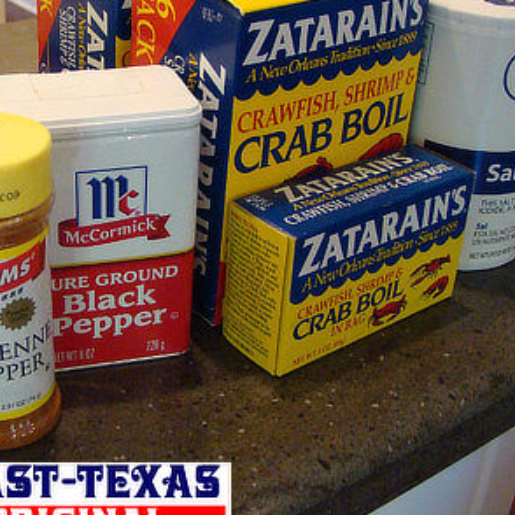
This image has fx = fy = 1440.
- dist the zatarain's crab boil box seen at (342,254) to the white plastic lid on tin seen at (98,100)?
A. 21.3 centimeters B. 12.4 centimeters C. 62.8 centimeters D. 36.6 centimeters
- B
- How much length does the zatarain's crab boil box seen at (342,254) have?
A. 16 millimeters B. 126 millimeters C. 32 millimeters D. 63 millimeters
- B
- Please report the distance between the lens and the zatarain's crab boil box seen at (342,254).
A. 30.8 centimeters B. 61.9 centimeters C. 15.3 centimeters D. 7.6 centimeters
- B
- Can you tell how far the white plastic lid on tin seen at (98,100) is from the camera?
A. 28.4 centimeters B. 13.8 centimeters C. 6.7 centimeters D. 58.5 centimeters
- D
